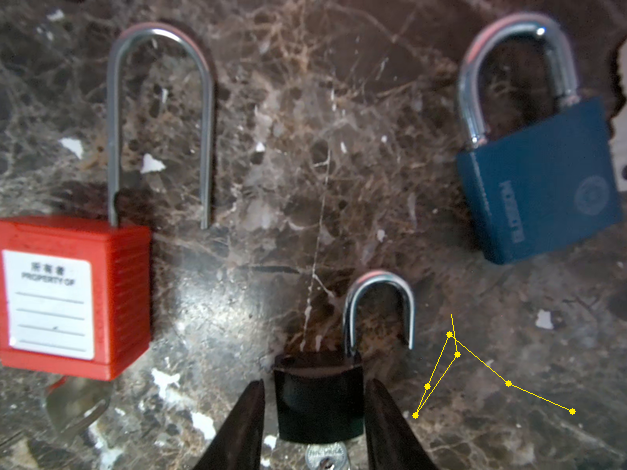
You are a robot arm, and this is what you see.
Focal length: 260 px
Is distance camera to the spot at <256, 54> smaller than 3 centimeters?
no
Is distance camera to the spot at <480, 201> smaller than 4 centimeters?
no
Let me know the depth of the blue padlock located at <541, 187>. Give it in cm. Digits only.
7.4
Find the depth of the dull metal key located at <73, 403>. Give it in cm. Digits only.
9.0
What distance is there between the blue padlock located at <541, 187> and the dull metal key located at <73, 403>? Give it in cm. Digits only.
16.3
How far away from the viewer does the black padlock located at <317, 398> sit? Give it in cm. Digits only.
8.4
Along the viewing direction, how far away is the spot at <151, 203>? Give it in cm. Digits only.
9.4
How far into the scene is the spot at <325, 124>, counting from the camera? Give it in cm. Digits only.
8.8
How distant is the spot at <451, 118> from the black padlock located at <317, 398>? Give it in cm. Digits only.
9.5
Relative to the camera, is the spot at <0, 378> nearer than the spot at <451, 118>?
no
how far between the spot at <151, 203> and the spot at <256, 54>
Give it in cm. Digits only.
5.9
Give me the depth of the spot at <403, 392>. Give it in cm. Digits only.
10.1
